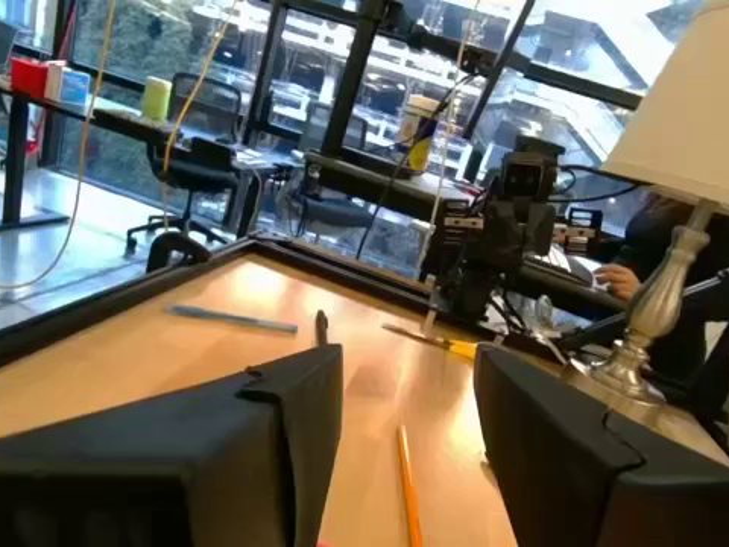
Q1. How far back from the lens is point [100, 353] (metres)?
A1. 0.417 m

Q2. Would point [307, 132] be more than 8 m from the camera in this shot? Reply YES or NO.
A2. NO

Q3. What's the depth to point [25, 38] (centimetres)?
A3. 355.3 cm

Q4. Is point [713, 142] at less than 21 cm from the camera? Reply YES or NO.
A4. NO

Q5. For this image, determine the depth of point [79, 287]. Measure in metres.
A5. 2.274 m

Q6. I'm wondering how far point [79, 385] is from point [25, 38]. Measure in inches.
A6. 170.5 in

